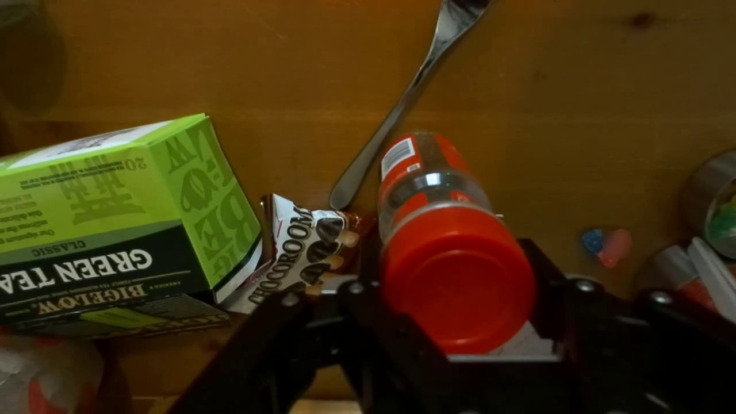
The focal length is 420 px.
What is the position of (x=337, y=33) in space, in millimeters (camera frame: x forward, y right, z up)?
(245, -19, 103)

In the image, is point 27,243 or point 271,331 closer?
point 271,331

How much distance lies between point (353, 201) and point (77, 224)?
0.153 m

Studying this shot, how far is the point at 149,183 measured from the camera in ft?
0.671

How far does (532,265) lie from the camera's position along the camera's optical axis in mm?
144

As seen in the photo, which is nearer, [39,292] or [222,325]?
[39,292]

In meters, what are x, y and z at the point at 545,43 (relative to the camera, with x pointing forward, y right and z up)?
(0.242, 0.100, 0.096)

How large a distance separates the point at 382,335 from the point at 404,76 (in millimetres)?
192

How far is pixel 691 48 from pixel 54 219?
1.161 feet

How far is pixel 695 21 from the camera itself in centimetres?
23.4

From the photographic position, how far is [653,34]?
0.237 m

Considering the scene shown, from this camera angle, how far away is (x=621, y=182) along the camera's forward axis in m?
0.271

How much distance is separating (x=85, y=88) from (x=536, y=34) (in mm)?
272

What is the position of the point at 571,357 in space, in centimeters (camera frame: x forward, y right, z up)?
(9.3, 4.4, -3.2)

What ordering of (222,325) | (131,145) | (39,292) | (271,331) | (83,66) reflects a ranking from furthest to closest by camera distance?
(222,325) → (83,66) → (39,292) → (131,145) → (271,331)

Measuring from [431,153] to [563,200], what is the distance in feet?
0.382

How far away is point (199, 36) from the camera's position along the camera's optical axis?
24.8cm

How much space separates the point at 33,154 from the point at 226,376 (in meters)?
0.218

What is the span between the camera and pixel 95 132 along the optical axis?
0.893 ft

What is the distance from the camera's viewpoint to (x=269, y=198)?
255 millimetres

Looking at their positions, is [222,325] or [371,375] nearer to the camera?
[371,375]

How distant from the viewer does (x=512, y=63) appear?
0.247m

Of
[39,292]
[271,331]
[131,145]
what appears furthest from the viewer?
[39,292]
